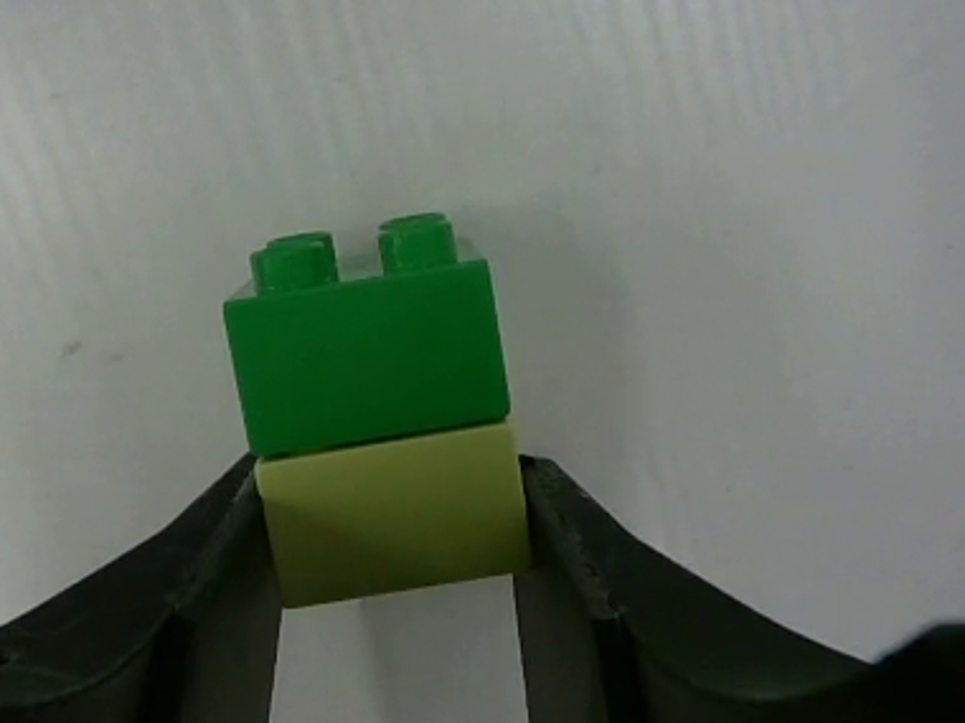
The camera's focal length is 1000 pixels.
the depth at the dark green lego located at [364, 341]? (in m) 0.116m.
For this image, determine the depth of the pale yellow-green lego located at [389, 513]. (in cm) 12.0cm.
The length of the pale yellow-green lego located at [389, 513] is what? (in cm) 3.0cm.
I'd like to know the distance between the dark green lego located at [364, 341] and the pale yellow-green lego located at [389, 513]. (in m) 0.021m.
